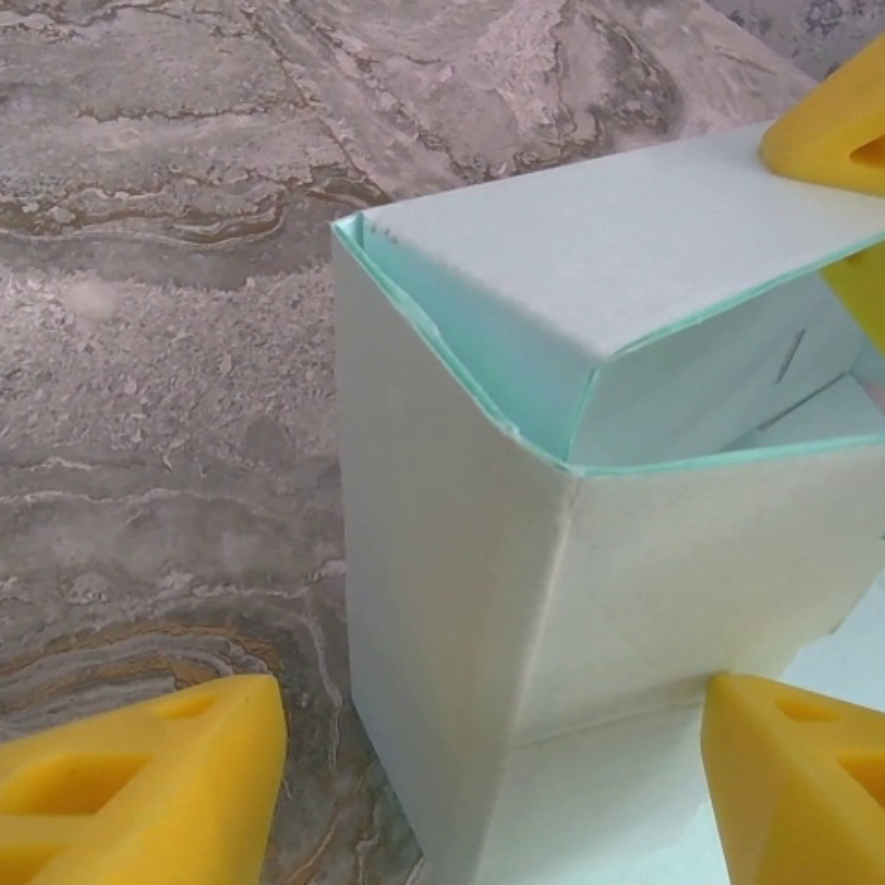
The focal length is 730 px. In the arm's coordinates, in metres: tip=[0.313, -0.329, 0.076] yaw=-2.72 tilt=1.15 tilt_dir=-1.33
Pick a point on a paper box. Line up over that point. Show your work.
Paper box: pixel (627, 480)
Spot straight below the gripper: (493, 715)
Offset right in the picture ≈ -0.005 m, after correcting for the viewing angle (in raw pixels, the point is right of the landing spot)
Offset up in the picture ≈ 0.006 m
Picture right, in the arm's axes = (cos(yaw), sin(yaw)) = (cos(-2.72), sin(-2.72)) = (-0.912, -0.409)
Picture up, in the arm's axes = (-sin(yaw), cos(yaw)) = (0.409, -0.912)
Move = offset right * picture right + offset up * picture up = -0.005 * (-0.912, -0.409) + 0.006 * (0.409, -0.912) = (0.007, -0.003) m
Goal = tip + move = (0.313, -0.329) + (0.007, -0.003) = (0.320, -0.332) m
Distance to move = sqrt(0.007^2 + (-0.003)^2) = 0.008 m
Already lined up (within 0.02 m)? 0.008 < 0.02, so yes
